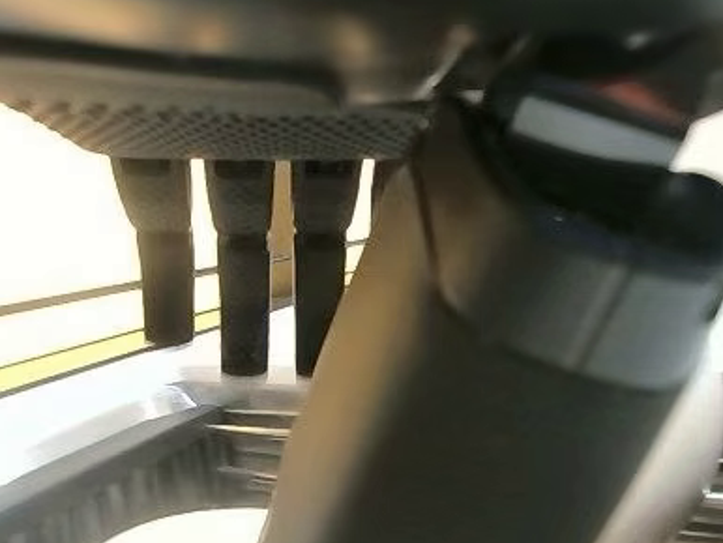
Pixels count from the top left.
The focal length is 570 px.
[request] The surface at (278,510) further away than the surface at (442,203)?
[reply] Yes.
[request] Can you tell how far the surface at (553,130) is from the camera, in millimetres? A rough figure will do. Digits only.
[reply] 59
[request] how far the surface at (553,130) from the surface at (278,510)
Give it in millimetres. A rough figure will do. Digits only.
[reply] 61
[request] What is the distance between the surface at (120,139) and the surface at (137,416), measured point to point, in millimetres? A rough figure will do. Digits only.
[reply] 380
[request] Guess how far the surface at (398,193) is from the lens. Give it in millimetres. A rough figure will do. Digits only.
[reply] 64
